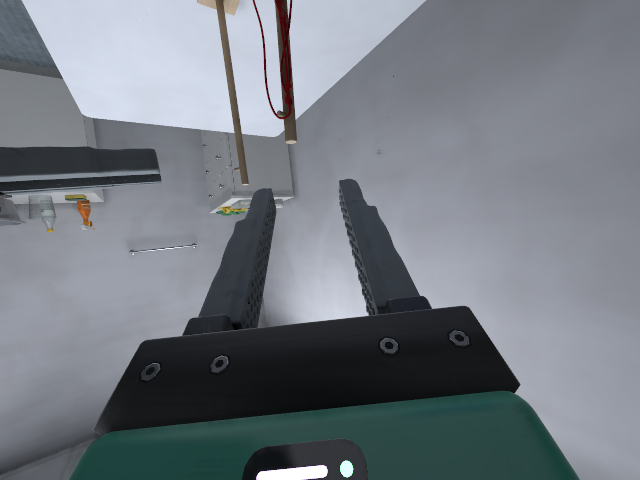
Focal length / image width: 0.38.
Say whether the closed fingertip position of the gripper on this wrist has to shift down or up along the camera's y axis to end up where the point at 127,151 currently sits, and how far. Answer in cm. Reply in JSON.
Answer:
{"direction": "up", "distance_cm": 3.6}

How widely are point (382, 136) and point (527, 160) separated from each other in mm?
580

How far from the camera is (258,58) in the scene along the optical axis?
2.258 ft

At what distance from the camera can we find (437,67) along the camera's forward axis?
928mm

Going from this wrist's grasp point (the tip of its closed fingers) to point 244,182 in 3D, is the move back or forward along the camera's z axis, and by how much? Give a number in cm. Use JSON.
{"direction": "forward", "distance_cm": 33.8}

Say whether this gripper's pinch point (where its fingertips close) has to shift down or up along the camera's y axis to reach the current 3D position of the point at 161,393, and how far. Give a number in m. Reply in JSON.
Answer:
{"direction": "down", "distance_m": 0.059}

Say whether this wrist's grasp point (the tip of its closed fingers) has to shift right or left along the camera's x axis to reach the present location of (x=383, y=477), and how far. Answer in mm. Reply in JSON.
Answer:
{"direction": "right", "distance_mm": 18}

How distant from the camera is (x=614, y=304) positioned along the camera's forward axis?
62.9 centimetres

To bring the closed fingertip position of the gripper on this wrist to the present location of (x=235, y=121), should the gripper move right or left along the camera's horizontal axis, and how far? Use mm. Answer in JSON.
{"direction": "left", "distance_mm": 152}

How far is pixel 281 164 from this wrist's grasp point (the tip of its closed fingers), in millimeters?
1804

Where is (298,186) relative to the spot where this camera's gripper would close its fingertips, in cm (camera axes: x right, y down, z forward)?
(-14.5, -35.3, 170.1)

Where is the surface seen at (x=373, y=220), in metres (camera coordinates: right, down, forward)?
(0.024, -0.009, 0.118)

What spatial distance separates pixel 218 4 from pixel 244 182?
1.083 feet

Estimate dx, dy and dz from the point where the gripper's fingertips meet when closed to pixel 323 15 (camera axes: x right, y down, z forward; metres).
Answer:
(0.016, -0.463, 0.408)

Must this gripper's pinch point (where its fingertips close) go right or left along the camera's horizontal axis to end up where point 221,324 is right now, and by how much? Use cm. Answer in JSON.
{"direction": "left", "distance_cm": 2.0}

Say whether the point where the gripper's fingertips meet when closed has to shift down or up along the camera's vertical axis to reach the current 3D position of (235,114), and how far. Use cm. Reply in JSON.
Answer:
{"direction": "up", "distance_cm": 21.0}

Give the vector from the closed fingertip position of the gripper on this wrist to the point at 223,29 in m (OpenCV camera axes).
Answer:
(-0.172, -0.365, 0.324)

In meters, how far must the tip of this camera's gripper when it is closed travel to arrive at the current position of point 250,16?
0.608

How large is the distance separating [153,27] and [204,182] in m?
2.073

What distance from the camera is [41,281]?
1886mm
